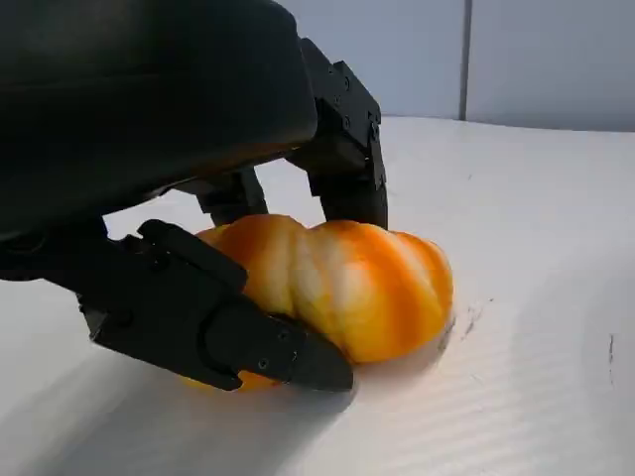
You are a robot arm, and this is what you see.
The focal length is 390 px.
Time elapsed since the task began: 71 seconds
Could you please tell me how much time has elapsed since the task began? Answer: 71 seconds
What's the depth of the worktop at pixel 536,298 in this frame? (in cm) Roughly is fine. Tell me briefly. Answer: Looks like 16 cm.
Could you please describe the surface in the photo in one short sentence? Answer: It is a flat, white surface with a few dark marks.
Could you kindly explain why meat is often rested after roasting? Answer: Resting helps the meat keep more of its juices when it is cut.
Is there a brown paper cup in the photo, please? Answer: No, there is no brown paper cup in the photo.
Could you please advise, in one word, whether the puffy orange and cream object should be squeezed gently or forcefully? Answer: Gently
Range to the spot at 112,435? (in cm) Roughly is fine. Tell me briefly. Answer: Approximately 13 cm.
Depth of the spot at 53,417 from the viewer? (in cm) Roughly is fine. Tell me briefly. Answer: Depth: 14 cm.
